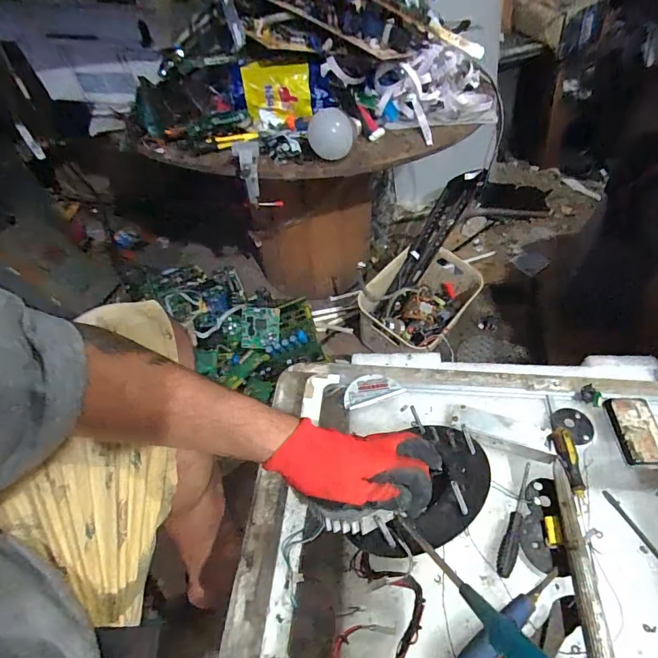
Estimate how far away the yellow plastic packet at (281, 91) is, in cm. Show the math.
Edges: (243, 98), (334, 98)
Real size: about 13.8 cm
Size in pixels = 334 - 243 = 91 px
Focal length: about 420 px
Distance from the camera = focal length * real size / size in pixels = 420 * 13.8 / 91 = 63.7 cm
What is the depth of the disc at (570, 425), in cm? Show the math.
Edges: (551, 413), (593, 439)
Real size: about 6.7 cm
Size in pixels = sqrt((593 - 551)^2 + (439 - 413)^2) = 49 px
Distance from the camera = focal length * real size / size in pixels = 420 * 6.7 / 49 = 57.4 cm
